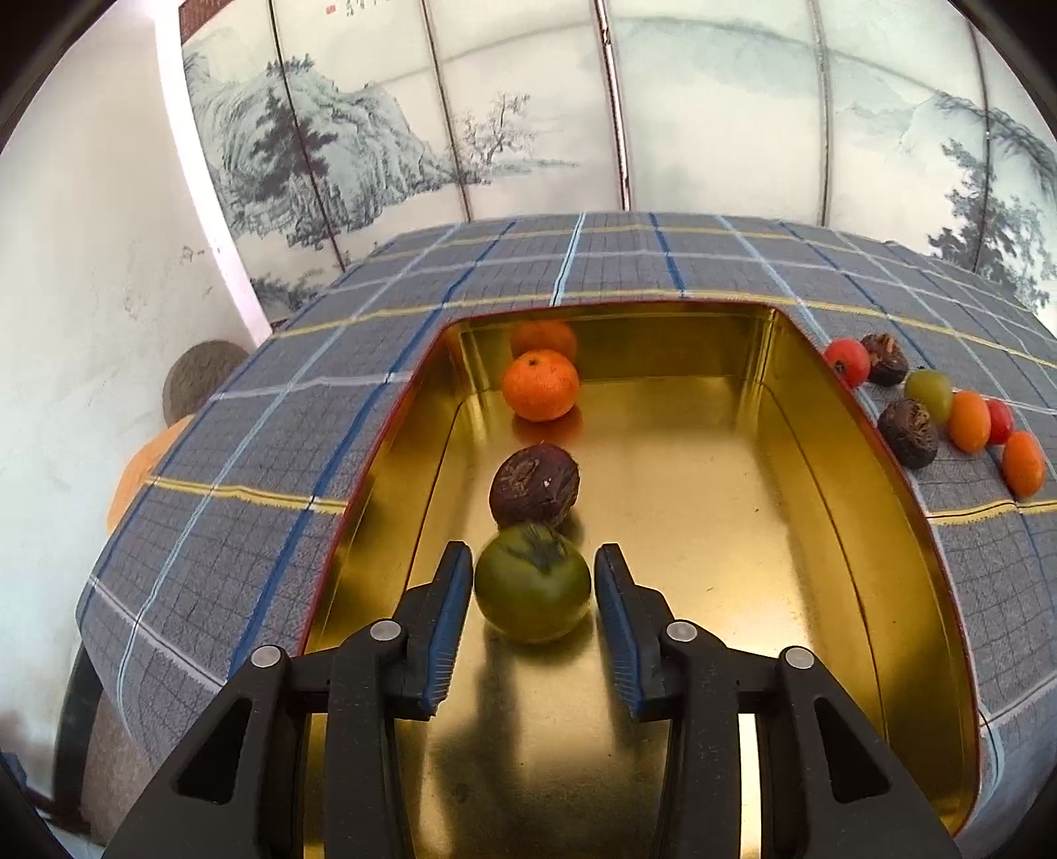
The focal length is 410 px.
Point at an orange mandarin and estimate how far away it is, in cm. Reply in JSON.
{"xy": [540, 384], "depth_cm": 18.8}
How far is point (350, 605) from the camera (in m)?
0.109
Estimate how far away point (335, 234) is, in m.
1.119
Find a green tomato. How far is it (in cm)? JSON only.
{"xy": [533, 585], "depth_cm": 10.6}
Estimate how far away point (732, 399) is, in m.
0.196
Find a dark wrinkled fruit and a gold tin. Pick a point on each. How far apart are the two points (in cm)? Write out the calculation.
Dark wrinkled fruit: pixel (533, 485), depth ≈ 14.4 cm
Gold tin: pixel (826, 528), depth ≈ 13.2 cm
Gap in the image plane ≈ 12.2 cm
Depth gap = 14.4 - 13.2 = 1.2 cm
Straight-line distance = √(gap in the image plane² + depth gap²) = √(12.2² + 1.2²) = 12.3 cm
